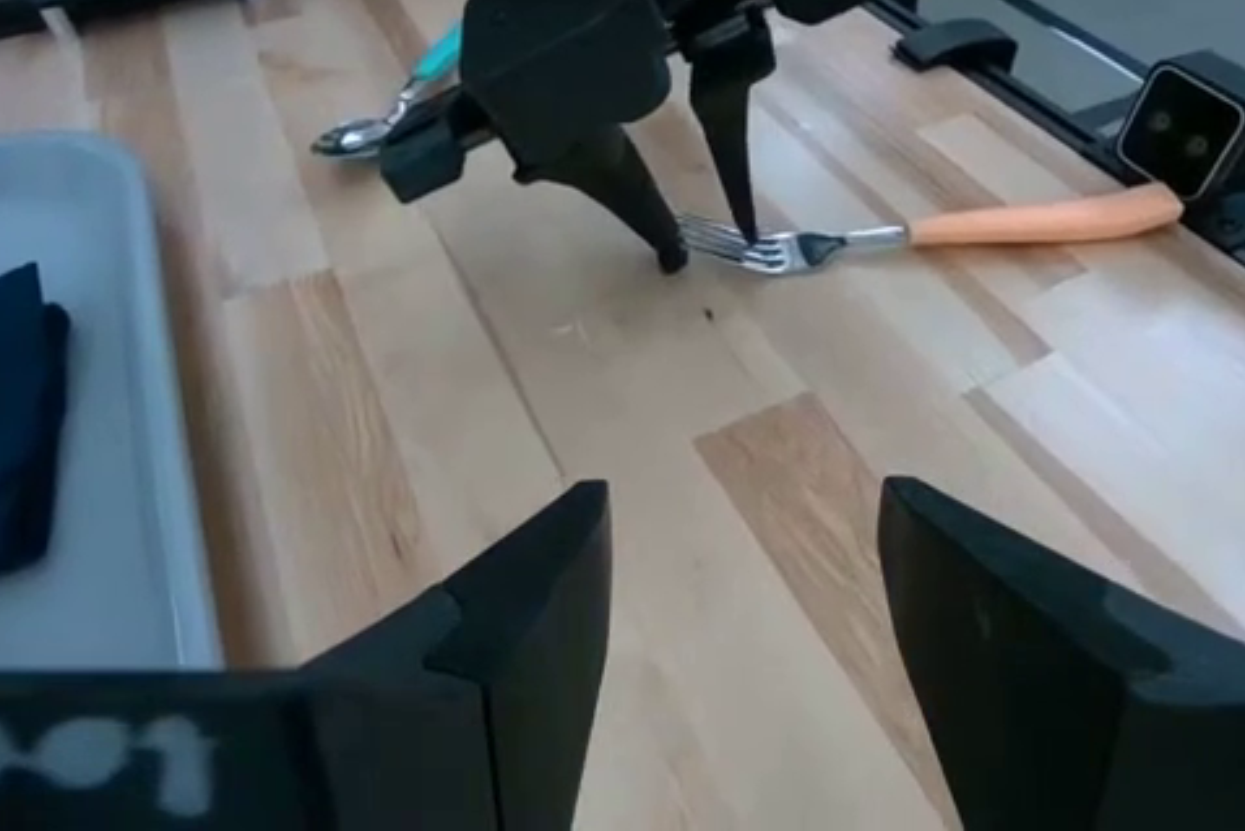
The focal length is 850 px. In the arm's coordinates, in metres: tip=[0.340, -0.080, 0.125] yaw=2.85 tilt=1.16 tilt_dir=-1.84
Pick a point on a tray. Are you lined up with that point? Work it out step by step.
Tray: at (32, 196)
Spot straight below the gripper: below the image
Offset right in the image ≈ -0.298 m
Offset up in the image ≈ 0.250 m
Image right, in the arm's axes = (cos(yaw), sin(yaw)) = (cos(2.85), sin(2.85)) = (-0.958, 0.287)
Image up, in the arm's axes = (-sin(yaw), cos(yaw)) = (-0.287, -0.958)
Move = offset right · image right + offset up · image up = -0.298 · (-0.958, 0.287) + 0.250 · (-0.287, -0.958) = (0.214, -0.325) m
New position = tip + move = (0.340, -0.080) + (0.214, -0.325) = (0.554, -0.405) m
Distance to move = √(0.214² + (-0.325)²) = 0.389 m
Lined up (within 0.02 m)? 0.389 ≥ 0.02, so no
